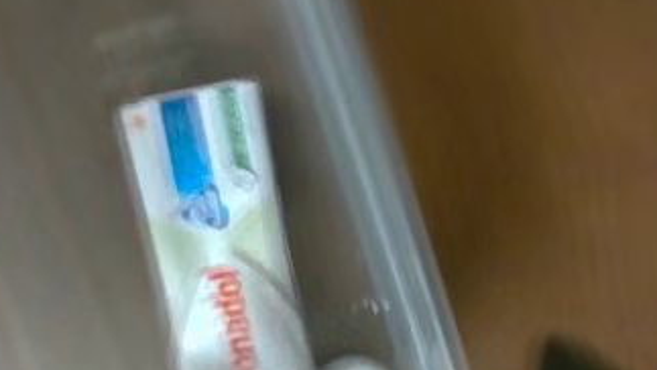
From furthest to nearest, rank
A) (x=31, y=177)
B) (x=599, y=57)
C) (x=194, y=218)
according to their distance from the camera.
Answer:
(x=599, y=57)
(x=31, y=177)
(x=194, y=218)

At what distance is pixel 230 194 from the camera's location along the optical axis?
0.241m

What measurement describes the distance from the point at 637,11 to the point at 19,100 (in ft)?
0.842

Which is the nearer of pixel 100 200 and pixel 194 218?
pixel 194 218

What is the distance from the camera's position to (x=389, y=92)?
27.7 centimetres

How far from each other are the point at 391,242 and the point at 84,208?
131mm

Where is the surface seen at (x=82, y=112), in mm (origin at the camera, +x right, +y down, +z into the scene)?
(-102, -30, 261)

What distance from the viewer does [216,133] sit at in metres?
0.238

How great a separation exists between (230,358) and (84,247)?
7.9 cm

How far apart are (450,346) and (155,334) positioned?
12.7 cm

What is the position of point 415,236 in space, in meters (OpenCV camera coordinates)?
(0.035, 0.021, 0.289)

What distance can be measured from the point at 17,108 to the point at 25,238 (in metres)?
0.056

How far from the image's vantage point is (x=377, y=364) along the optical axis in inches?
11.66

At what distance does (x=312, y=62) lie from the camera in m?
0.271

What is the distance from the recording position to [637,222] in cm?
30.2

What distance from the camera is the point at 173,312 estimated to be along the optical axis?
24.9 centimetres

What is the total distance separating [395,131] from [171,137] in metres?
0.095

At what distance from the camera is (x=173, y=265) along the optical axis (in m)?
0.245

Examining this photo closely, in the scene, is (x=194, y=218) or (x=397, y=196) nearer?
(x=194, y=218)

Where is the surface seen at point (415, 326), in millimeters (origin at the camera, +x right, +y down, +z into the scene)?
(36, 60, 296)

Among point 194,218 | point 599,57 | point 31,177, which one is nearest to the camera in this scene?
point 194,218

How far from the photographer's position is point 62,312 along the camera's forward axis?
275mm

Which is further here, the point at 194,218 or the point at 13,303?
the point at 13,303
